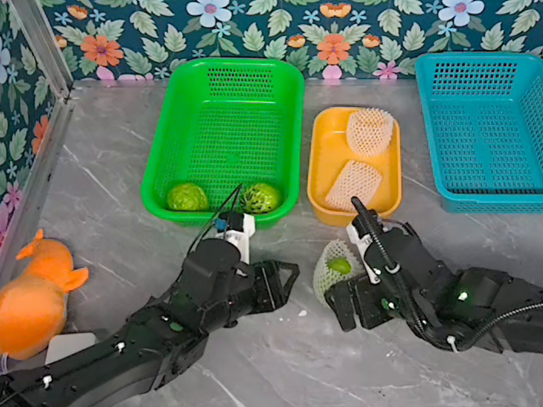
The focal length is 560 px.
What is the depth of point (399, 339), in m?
0.884
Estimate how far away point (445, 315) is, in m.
0.610
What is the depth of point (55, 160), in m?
1.116
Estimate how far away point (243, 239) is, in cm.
79.9
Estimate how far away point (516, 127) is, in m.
1.145
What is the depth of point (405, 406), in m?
0.821
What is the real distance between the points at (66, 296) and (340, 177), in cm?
50.5
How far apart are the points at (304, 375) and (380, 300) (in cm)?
21.3
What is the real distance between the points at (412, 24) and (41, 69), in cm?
78.6
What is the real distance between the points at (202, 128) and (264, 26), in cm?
24.5
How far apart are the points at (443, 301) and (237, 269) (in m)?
0.248
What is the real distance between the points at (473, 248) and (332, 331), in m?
0.291
